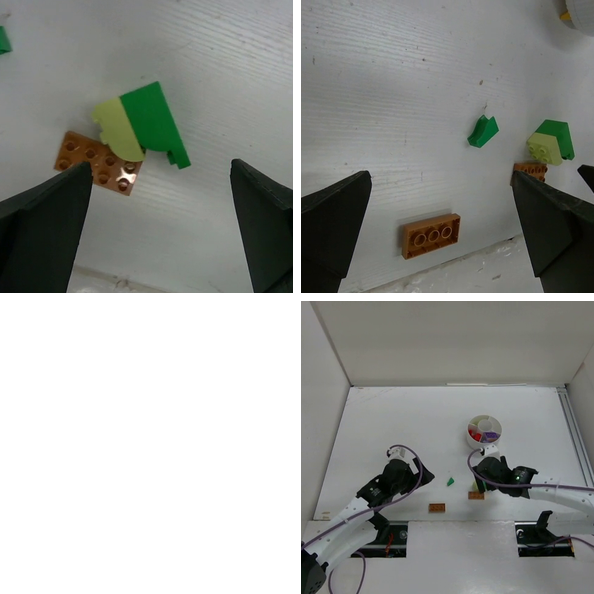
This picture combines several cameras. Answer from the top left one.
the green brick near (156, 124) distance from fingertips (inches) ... 1.9
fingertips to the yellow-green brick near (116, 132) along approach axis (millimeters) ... 42
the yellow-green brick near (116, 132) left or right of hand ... left
